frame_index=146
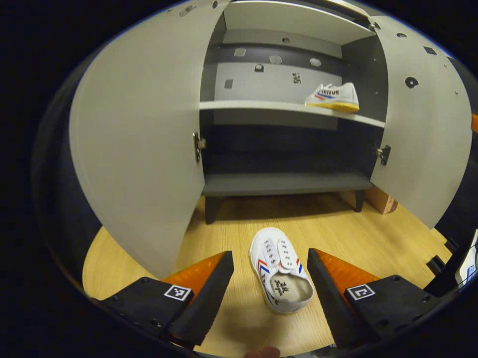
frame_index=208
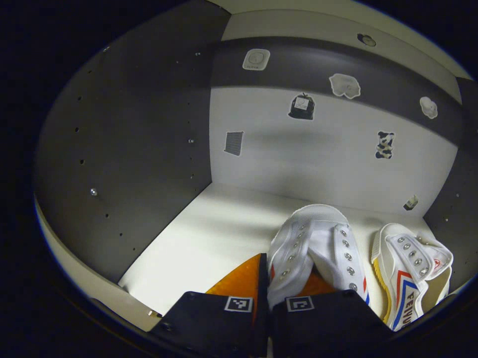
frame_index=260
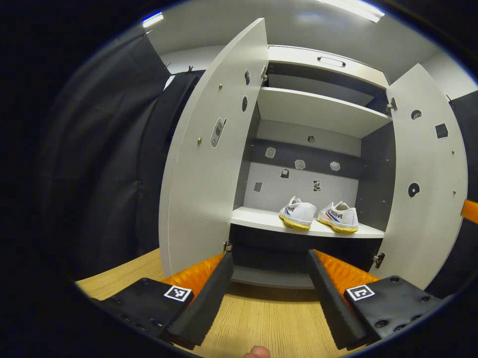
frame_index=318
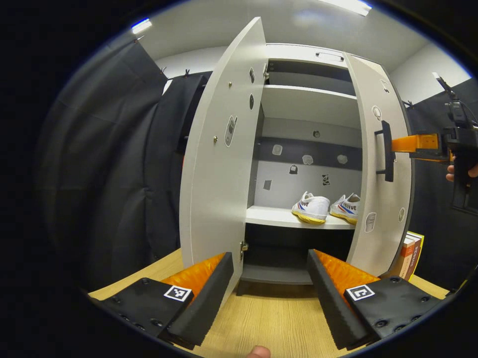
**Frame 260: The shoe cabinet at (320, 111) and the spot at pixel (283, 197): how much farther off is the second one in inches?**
The spot at pixel (283, 197) is farther by 6.2 inches.

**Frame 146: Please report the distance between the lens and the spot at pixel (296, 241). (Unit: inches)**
The depth is 12.5 inches.

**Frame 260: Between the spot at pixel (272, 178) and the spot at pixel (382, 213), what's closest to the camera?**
The spot at pixel (382, 213), it seems.

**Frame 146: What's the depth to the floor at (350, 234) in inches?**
The depth is 12.2 inches.

